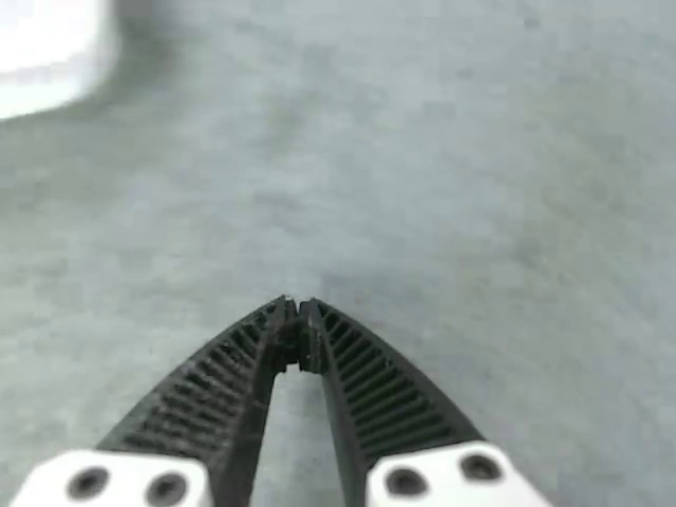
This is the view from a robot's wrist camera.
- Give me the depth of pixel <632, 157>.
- 6.0 inches.
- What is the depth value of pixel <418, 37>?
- 5.9 inches.
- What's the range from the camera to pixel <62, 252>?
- 5.4 inches.
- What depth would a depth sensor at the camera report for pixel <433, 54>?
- 5.9 inches.
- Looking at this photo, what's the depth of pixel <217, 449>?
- 3.2 inches.
